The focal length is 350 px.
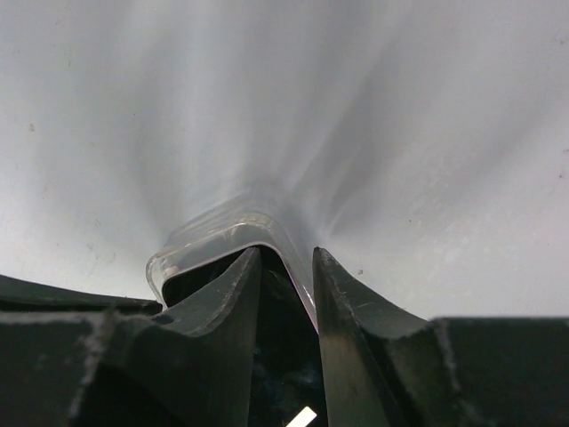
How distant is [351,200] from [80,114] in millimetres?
138

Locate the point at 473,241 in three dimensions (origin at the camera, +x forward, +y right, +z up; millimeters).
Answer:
(146, 80, -13)

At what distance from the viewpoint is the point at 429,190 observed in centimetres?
14.5

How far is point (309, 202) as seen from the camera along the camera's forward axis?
0.158 metres

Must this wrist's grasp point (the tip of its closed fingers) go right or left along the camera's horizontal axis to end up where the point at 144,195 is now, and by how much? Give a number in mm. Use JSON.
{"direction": "left", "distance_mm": 70}

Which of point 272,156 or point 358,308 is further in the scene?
point 272,156

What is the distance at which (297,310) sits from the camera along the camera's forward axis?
0.546ft

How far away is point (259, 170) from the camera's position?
0.159 meters

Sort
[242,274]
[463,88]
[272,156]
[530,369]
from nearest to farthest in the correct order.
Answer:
[530,369] < [242,274] < [463,88] < [272,156]

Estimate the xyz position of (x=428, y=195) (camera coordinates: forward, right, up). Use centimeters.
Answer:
(14.5, 6.0, 0.6)

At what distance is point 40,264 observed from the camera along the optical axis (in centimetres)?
20.7

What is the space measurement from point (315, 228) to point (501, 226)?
78mm

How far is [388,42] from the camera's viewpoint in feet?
0.438

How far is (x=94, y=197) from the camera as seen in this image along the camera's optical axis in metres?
0.184

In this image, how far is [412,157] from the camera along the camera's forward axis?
143 mm

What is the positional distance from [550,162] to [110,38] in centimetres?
19.2

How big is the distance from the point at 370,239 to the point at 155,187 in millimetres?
107

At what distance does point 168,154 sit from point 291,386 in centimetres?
13.0

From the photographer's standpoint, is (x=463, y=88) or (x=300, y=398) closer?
(x=463, y=88)

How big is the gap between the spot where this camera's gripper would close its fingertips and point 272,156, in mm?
42

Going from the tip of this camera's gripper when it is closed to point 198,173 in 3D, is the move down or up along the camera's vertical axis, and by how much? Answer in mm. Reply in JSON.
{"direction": "up", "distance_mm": 35}

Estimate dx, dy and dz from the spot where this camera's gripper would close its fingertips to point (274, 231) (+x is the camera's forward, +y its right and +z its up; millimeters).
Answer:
(15, -4, 7)

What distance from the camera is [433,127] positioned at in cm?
13.8

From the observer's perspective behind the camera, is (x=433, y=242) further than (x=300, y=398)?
No

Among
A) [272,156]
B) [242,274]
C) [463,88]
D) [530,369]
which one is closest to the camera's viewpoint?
[530,369]

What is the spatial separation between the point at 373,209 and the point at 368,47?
0.214 feet

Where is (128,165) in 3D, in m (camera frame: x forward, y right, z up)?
(0.174, -0.078, 0.022)
